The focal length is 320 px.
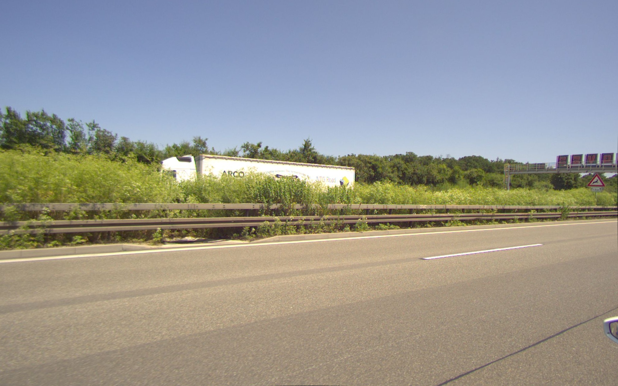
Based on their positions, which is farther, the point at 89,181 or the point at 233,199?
the point at 233,199

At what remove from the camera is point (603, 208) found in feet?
87.0

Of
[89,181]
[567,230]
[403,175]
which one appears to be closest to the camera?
[89,181]

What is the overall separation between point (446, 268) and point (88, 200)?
366 inches

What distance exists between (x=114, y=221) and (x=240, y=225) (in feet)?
11.7

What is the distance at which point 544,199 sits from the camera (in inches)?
858

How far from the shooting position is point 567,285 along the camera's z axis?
5472mm

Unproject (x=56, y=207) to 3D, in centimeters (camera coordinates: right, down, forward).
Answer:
(-737, 33, 918)

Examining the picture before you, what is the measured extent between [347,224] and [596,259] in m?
7.56

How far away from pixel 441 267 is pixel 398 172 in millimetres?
46130

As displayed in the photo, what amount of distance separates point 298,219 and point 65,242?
6.69 m

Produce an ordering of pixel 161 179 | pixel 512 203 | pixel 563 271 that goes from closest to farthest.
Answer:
pixel 563 271
pixel 161 179
pixel 512 203

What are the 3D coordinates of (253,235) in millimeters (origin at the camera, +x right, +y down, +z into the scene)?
(-1908, 1280, 10508)

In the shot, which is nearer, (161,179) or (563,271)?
(563,271)

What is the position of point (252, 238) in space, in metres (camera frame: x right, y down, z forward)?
(-1.90, 1.35, 10.24)

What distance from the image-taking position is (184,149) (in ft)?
113

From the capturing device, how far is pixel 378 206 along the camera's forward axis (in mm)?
14002

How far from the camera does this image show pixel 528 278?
5.93 meters

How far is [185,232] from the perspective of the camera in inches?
427

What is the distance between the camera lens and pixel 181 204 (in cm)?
964

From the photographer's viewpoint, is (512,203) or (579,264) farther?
(512,203)

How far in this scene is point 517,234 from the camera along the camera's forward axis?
13.0 metres

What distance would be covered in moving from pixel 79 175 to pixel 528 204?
2343 cm
